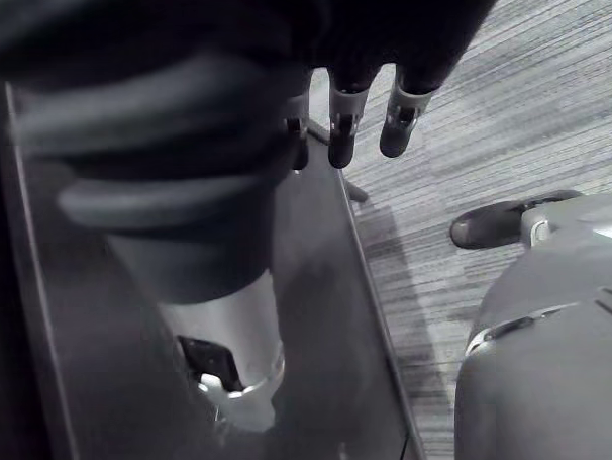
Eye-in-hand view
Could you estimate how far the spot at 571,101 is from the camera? Around 527 millimeters.
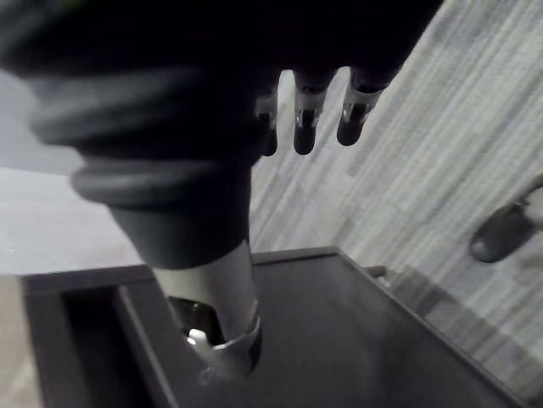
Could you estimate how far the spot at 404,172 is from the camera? Around 641 millimeters.
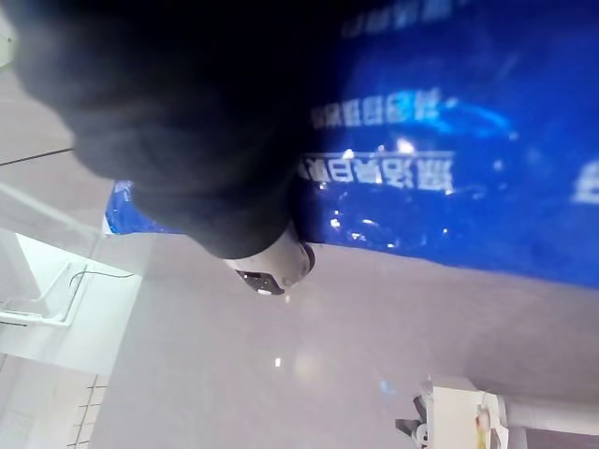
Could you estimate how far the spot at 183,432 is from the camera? Around 1436 millimeters.
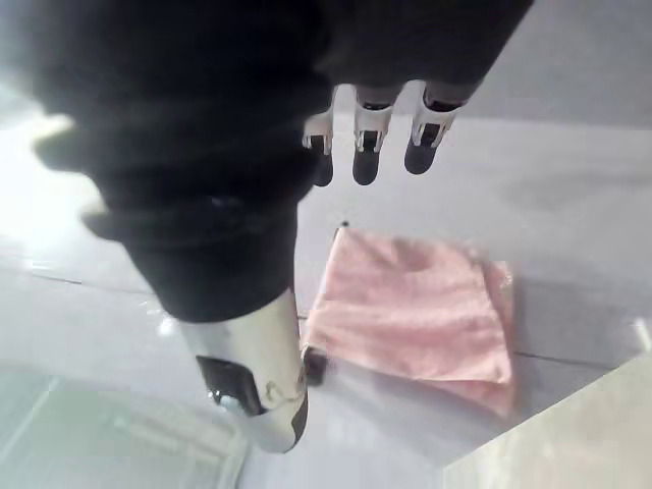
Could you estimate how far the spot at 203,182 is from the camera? Around 47 millimeters.
